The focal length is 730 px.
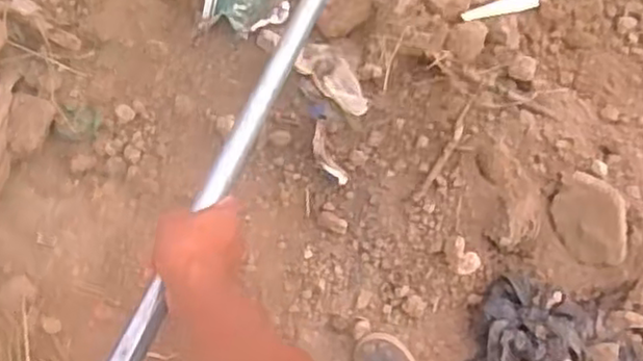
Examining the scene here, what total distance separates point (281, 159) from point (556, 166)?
0.439 metres

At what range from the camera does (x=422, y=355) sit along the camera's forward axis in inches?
48.05

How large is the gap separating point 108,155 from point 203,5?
1.011 ft

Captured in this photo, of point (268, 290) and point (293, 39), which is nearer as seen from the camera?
point (293, 39)

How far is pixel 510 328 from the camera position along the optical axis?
1185 millimetres

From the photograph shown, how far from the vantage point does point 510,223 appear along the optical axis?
1208 millimetres

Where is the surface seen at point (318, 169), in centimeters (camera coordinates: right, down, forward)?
(-0.7, -1.9, 122.7)

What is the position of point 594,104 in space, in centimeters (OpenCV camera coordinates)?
(45.3, -12.7, 128.6)

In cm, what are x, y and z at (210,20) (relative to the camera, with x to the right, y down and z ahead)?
(-18.0, -25.8, 117.0)

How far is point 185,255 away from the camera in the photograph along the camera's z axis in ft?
1.801

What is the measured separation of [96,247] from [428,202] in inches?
22.85

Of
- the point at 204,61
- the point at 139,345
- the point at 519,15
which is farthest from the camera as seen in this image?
the point at 519,15

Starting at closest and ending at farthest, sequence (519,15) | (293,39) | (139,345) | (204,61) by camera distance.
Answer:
(139,345), (293,39), (204,61), (519,15)

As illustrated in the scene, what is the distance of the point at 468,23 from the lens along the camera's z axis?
1265mm

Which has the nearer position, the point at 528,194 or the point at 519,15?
the point at 528,194

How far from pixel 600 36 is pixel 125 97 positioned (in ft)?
2.829

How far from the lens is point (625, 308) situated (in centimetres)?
120.5

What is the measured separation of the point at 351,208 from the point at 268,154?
0.165 meters

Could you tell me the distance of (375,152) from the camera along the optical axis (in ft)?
3.985

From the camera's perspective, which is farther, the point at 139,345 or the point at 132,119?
the point at 132,119

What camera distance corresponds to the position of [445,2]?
129.4 cm

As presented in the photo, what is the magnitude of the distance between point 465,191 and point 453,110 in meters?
0.135

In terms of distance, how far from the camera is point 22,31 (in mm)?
1196
